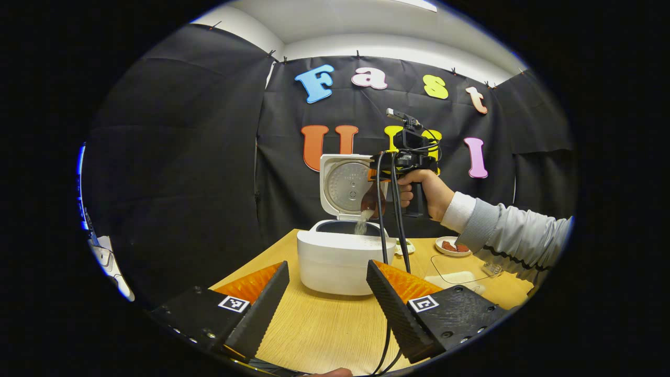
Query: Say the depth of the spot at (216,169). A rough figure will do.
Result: The spot at (216,169) sits 67 centimetres from the camera.
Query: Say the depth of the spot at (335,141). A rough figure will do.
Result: The spot at (335,141) sits 89 centimetres from the camera.
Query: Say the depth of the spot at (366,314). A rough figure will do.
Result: The spot at (366,314) sits 26 centimetres from the camera.
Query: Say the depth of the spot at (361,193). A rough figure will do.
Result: The spot at (361,193) sits 55 centimetres from the camera.
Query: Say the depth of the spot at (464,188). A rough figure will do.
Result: The spot at (464,188) sits 80 centimetres from the camera.
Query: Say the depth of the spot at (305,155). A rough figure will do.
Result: The spot at (305,155) sits 91 centimetres from the camera.
